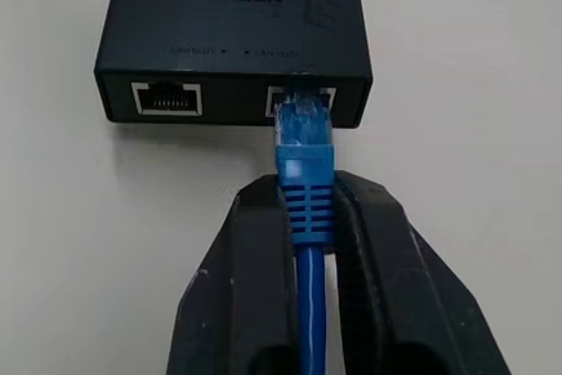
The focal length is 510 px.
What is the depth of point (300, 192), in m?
0.091
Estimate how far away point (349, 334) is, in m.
0.072
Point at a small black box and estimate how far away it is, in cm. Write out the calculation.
Pixel: (235, 28)
Opposite edges: (104, 26), (365, 32)
Size in the image = sqrt((365 - 104)^2 + (32 - 26)^2) = 261 px
True size ≈ 5.5 cm
Distance from the camera = focal length * true size / size in the image = 510 * 5.5 / 261 = 10.7 cm
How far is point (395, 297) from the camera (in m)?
0.062
